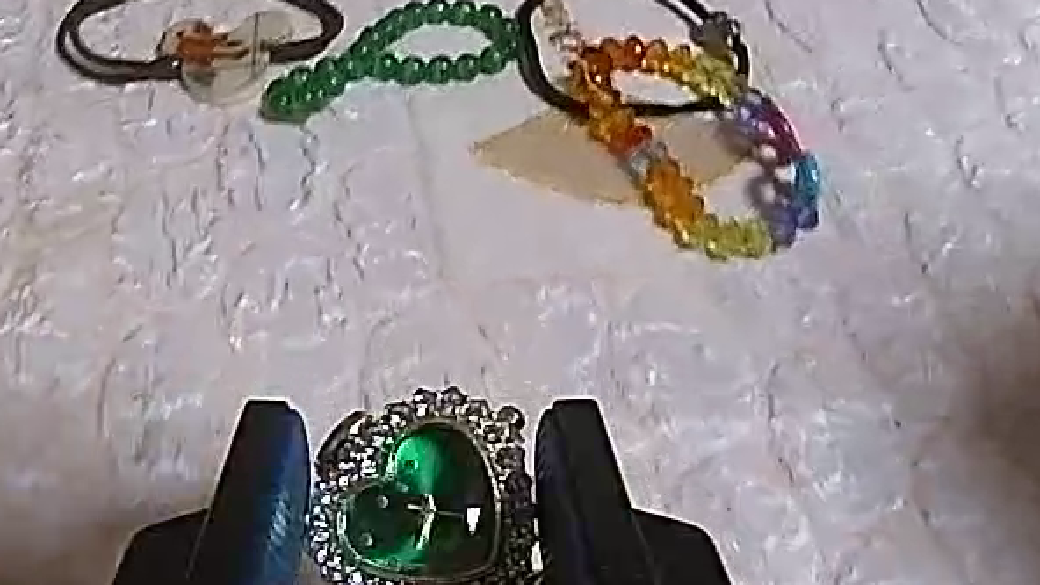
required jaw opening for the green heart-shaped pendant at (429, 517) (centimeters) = 2
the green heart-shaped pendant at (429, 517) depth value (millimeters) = 116
